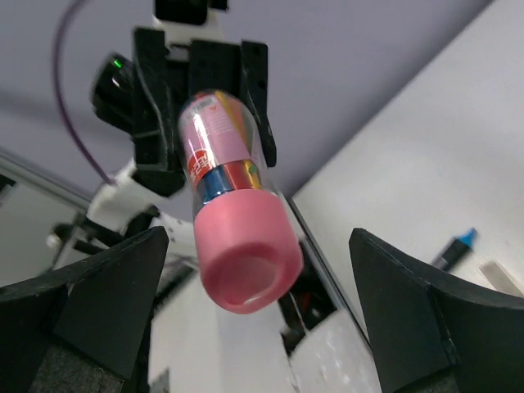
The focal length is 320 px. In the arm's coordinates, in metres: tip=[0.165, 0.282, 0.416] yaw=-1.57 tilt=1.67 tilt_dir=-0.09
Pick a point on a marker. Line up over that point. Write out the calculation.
Marker: pixel (459, 247)
Spot straight below the gripper: (256, 235)
Error right in the image ≈ 0.032 m
Error up in the image ≈ 0.197 m (measured parallel to the ground, though from here the point appears below the landing spot)
Image right, in the arm's axes = (cos(yaw), sin(yaw)) = (cos(-1.57), sin(-1.57)) = (0.001, -1.000)
Image up, in the arm's axes = (-sin(yaw), cos(yaw)) = (1.000, 0.001)
Move = error right × image right + error up × image up = 0.032 × (0.001, -1.000) + 0.197 × (1.000, 0.001) = (0.197, -0.032) m
New position = tip + move = (0.165, 0.282) + (0.197, -0.032) = (0.362, 0.250) m
Length of the move = √(0.197² + (-0.032)²) = 0.200 m
Lined up to begin with (within 0.02 m)? 0.200 ≥ 0.02, so no
